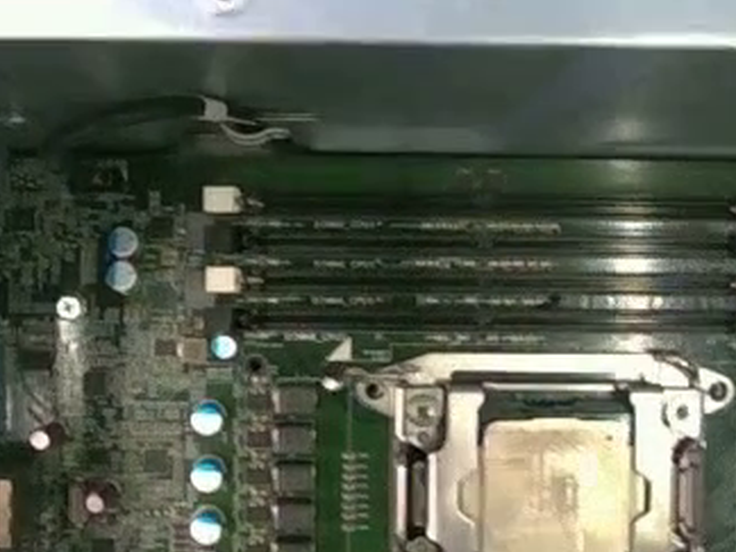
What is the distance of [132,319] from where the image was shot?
0.237 m

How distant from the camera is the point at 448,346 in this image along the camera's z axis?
0.808ft

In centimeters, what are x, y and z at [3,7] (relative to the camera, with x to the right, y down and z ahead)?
(-3.8, -2.8, 9.1)

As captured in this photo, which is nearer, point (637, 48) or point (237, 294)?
point (637, 48)

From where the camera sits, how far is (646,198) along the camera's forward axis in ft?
0.824

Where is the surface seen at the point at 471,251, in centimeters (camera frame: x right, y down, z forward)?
(2.7, -0.7, 24.6)

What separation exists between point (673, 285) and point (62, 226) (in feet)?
0.542

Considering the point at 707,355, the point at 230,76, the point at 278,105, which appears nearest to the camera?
the point at 230,76

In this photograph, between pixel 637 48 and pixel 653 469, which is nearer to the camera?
pixel 637 48

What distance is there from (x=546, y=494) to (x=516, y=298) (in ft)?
0.170

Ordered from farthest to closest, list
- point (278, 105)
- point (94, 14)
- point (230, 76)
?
1. point (278, 105)
2. point (230, 76)
3. point (94, 14)

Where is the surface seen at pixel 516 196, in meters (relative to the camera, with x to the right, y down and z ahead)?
(0.040, -0.021, 0.248)

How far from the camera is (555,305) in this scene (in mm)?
249

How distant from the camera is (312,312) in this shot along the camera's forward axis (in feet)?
0.793

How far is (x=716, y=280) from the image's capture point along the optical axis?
0.252 meters

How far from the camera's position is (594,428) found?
24.3 cm

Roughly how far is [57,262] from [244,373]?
0.058 metres

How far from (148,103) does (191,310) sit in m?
0.072

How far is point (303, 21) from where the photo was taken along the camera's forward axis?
94 mm

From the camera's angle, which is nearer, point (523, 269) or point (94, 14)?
point (94, 14)

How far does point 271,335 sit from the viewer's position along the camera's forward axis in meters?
0.241

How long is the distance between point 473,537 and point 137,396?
0.096m
